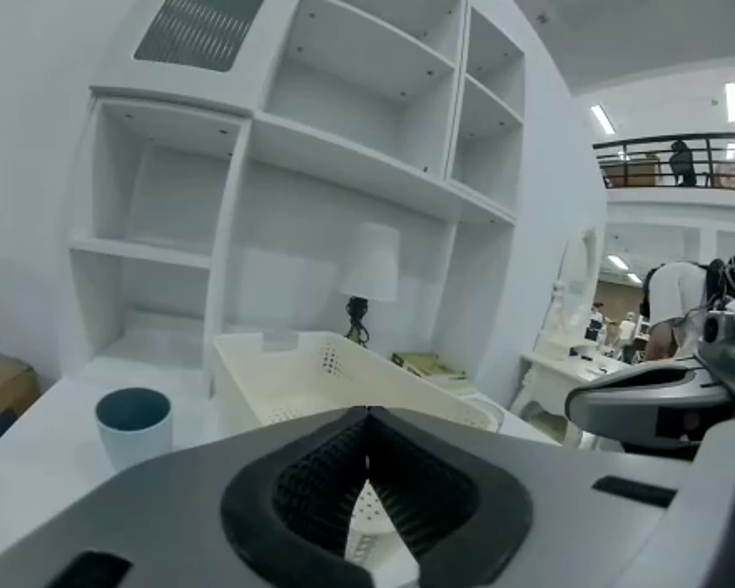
(1) Taking depth into account, what's the distance between the point at (371,79) and the point at (483,246) (centimeters)?
Solution: 60.3 centimeters.
(2) depth of the point at (483,246)
(in centimeters)
Solution: 74.9 centimeters.
(3) Tell me how far it is between the point at (341,395) and the point at (286,57). (in centimeters)
Solution: 86.3 centimeters.
(4) Tell me the distance from the viewpoint to the point at (371,79). (in centimeters)
Solution: 58.1 centimeters.
(5) Can you see whether the point at (341,395) or the point at (510,176) is farther from the camera?
Solution: The point at (510,176).
(6) Report the depth value at the point at (286,57). (in centimeters)
Solution: 51.2 centimeters.
